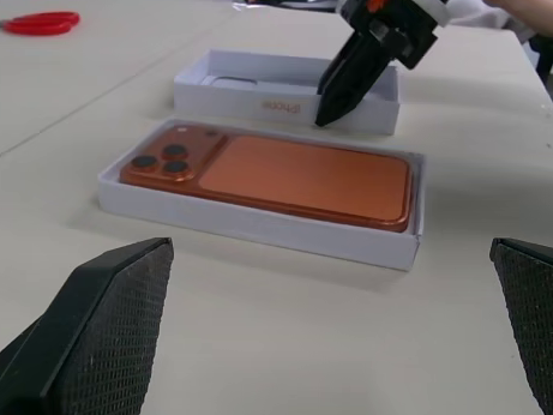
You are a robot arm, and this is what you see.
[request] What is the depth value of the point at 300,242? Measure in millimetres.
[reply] 238mm
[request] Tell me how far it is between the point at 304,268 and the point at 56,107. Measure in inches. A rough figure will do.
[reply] 11in
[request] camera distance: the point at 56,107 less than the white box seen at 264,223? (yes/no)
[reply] no
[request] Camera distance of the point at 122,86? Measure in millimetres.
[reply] 429mm
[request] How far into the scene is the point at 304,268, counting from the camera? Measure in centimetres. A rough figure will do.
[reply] 23cm
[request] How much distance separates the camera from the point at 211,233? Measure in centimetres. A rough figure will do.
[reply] 25cm
